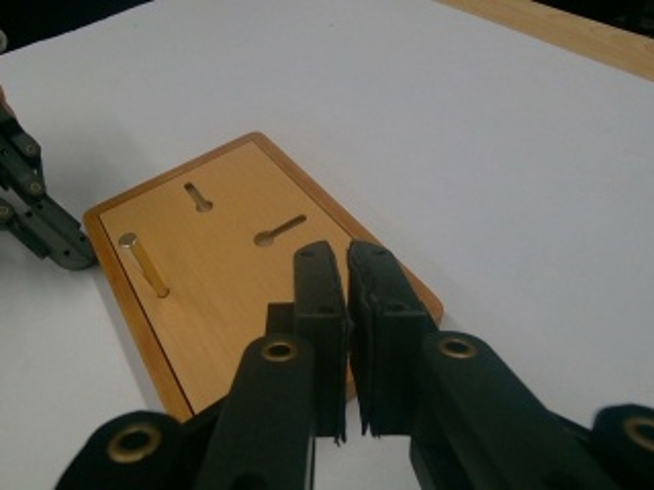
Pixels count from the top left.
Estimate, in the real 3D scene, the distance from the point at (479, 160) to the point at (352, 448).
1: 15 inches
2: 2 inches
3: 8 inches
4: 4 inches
3: 8 inches
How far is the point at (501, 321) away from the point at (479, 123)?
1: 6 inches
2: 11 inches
1: 6 inches
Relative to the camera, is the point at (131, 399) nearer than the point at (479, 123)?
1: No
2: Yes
2: Yes
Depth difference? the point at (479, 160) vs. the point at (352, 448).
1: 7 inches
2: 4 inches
2: 4 inches
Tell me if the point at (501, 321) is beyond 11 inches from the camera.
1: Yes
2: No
2: No
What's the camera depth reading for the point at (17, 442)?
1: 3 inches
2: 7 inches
2: 7 inches
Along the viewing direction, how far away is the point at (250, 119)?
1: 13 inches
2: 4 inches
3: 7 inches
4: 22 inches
1: 13 inches
